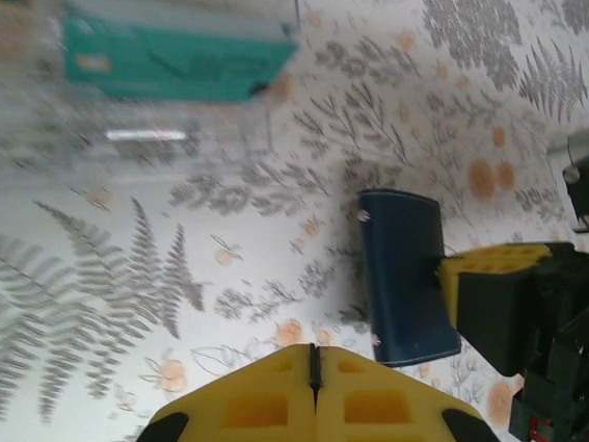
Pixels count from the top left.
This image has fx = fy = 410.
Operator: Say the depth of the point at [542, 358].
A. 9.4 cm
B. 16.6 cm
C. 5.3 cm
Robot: B
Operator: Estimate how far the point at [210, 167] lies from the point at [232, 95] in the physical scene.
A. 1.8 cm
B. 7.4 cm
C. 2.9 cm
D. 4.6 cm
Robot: D
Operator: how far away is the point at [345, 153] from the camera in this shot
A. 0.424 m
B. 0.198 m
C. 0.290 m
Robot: C
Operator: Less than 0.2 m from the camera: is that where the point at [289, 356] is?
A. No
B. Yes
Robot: B
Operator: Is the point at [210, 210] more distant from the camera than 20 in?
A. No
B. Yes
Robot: A
